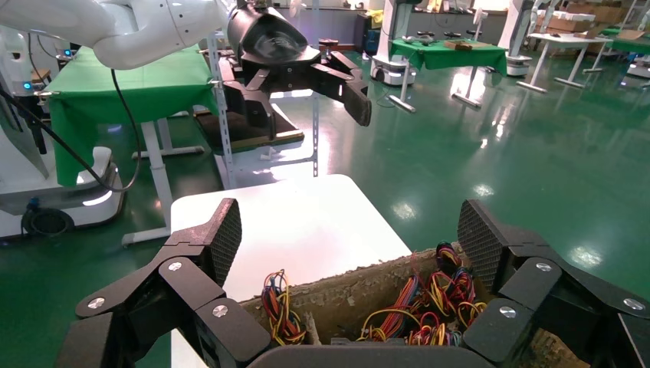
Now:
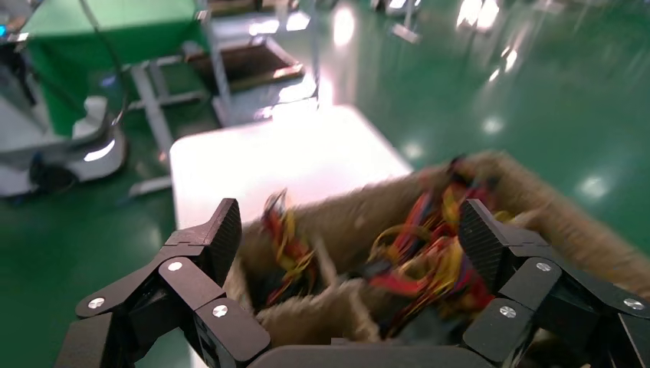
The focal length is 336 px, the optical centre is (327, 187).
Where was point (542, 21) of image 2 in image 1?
[527, 96]
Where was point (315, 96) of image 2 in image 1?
[313, 159]
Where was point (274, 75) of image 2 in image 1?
[275, 138]
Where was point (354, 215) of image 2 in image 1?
[345, 296]
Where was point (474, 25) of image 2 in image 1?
[465, 97]
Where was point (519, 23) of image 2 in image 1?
[506, 97]
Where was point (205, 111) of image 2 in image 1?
[206, 164]
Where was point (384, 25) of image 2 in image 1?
[381, 94]
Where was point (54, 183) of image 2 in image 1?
[46, 228]
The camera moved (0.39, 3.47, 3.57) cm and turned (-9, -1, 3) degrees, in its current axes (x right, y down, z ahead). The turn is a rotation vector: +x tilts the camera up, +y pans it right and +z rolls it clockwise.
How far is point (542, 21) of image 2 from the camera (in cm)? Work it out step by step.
Same point in image 1: (527, 96)
Lens distortion: small
Corrected for the turn = (527, 96) rotated by (9, 1, -3) degrees = (541, 23)
Shift in y = 23 − 21 = 2 px, too small to triangulate
Estimated depth ≈ 390.5 cm
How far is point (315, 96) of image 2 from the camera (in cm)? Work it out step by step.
Same point in image 1: (313, 159)
Lens distortion: small
Corrected for the turn = (313, 159) rotated by (9, 1, -3) degrees = (316, 105)
Shift in y = 105 − 96 = 9 px, too small to triangulate
Estimated depth ≈ 175.3 cm
